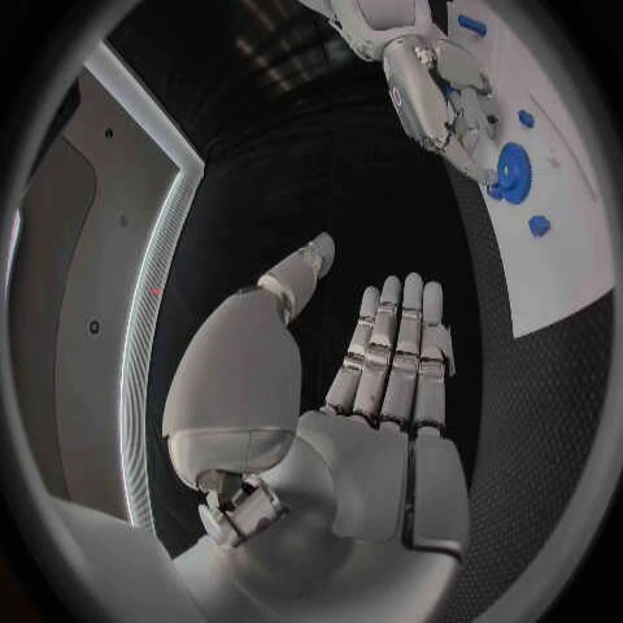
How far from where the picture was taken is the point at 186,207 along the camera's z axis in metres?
1.255

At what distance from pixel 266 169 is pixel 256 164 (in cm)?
14.9

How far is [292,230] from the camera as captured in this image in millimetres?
812

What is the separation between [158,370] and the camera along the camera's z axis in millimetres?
971

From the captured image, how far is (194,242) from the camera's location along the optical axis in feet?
3.641

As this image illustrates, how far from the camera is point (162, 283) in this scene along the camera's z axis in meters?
1.142

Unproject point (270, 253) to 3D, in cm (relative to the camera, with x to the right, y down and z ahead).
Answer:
(-21.4, -22.6, 82.7)

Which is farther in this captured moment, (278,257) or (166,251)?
(166,251)

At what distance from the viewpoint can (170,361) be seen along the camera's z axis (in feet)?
3.060

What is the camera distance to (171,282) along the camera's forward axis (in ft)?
3.642

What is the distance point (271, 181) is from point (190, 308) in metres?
0.820

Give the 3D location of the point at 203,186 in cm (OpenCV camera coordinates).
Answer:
(-103.4, -93.1, 128.7)

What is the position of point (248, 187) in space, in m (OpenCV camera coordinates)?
(-0.445, -0.668, 1.030)

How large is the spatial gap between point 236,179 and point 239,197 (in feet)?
0.665

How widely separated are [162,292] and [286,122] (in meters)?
1.507

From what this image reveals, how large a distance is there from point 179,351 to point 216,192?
0.997m

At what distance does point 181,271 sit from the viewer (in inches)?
42.89

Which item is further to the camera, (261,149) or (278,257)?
(261,149)

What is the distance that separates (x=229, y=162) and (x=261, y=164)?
455 mm

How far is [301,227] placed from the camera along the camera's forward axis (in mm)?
797

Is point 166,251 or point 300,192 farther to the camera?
point 166,251
